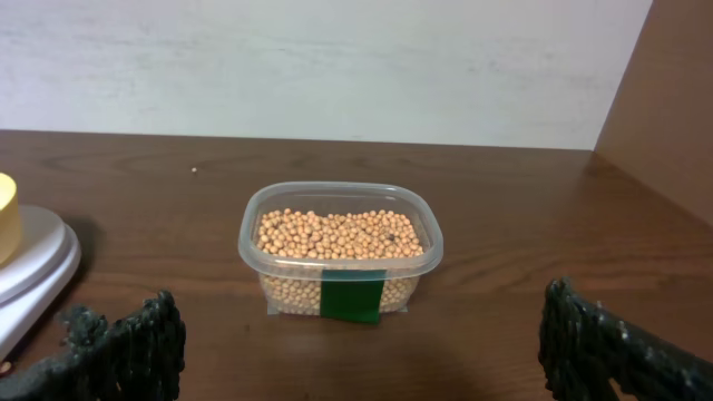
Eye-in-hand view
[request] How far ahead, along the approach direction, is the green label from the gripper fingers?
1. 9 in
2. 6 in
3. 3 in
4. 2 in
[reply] 2
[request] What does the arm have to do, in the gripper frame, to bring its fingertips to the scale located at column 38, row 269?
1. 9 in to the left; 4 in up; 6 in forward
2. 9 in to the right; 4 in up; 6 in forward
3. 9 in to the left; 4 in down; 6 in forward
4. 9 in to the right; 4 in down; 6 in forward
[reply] 3
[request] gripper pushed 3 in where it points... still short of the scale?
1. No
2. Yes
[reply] 2
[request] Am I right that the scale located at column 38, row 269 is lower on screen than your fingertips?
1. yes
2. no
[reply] 2
